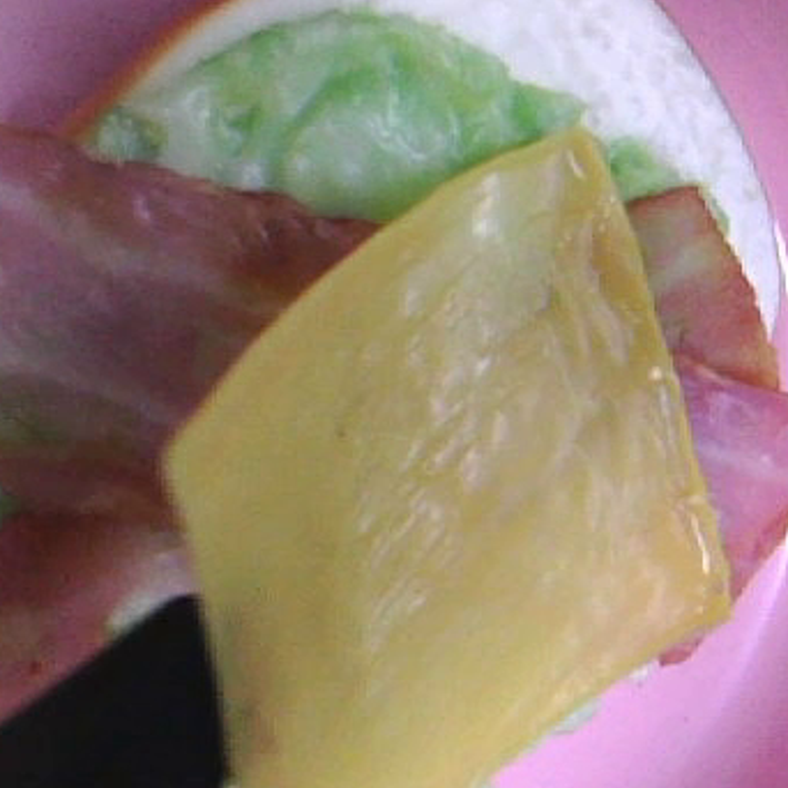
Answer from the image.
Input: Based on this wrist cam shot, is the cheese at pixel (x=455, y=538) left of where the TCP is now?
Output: Yes.
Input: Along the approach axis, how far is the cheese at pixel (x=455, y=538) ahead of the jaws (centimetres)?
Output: Roughly 2.6 cm.
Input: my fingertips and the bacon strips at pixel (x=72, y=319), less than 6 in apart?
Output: Yes.
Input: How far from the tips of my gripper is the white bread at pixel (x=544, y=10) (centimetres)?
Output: Roughly 9.2 cm.
